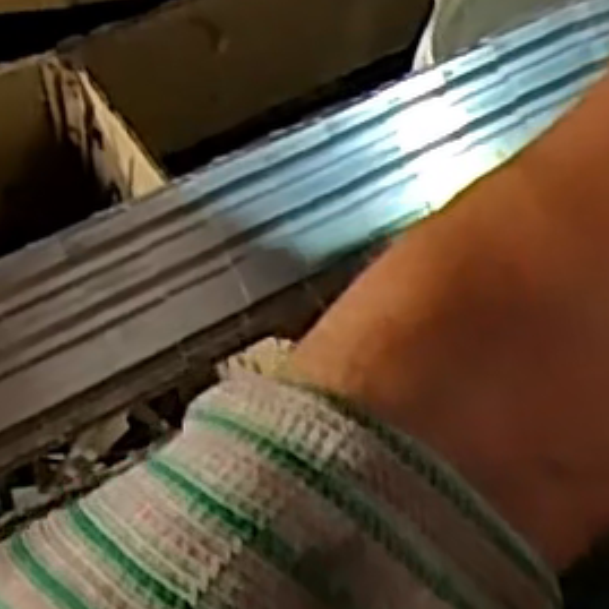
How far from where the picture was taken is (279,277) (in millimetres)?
487

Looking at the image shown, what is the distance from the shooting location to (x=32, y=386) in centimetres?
45.3

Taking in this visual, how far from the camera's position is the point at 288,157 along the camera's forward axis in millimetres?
490

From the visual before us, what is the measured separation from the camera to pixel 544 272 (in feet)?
0.74

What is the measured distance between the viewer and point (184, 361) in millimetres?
478

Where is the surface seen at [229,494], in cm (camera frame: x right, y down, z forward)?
(-1.1, 2.8, 19.8)

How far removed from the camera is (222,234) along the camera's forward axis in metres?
0.48

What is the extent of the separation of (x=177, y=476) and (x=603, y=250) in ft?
0.28

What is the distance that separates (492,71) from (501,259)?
0.31m

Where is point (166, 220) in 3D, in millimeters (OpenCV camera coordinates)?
(-49, -30, 471)

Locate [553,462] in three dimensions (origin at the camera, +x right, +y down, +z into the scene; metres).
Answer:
(0.041, 0.026, 0.226)

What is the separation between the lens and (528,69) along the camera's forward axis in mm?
529

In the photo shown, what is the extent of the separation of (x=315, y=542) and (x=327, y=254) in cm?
30.2

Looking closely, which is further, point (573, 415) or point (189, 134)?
point (189, 134)

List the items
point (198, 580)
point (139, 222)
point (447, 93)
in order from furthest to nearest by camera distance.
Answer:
point (447, 93), point (139, 222), point (198, 580)

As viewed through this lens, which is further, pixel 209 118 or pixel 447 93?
pixel 209 118

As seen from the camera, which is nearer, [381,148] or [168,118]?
[381,148]

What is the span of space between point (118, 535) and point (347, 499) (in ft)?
0.11

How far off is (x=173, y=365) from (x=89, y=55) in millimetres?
421

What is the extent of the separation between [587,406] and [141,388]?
270 millimetres

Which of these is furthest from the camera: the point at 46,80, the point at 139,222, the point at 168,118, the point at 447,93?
the point at 168,118

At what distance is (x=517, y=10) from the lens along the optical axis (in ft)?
2.40

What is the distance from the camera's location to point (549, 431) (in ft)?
0.74
